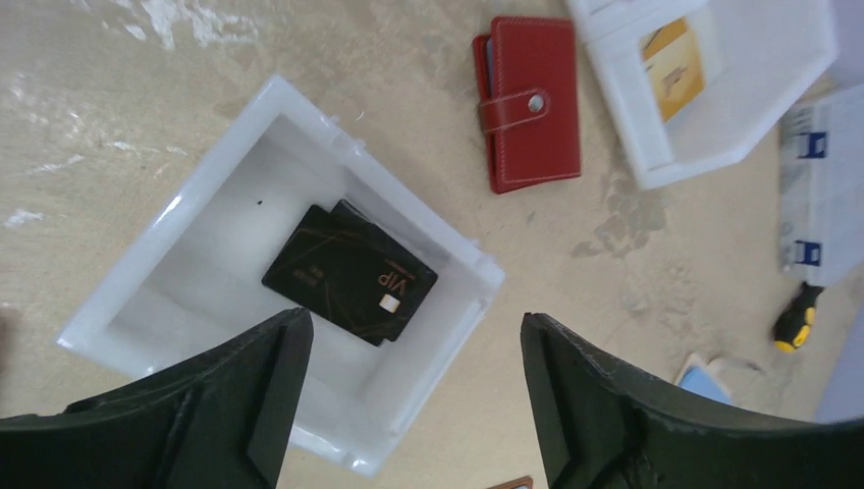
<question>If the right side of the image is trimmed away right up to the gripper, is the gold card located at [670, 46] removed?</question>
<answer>yes</answer>
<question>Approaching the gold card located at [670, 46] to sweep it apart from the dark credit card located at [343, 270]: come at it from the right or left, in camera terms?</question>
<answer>left</answer>
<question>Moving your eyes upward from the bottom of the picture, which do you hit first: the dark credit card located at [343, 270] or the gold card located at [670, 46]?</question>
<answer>the dark credit card</answer>
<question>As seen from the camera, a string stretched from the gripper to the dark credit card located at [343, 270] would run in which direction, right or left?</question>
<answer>left</answer>
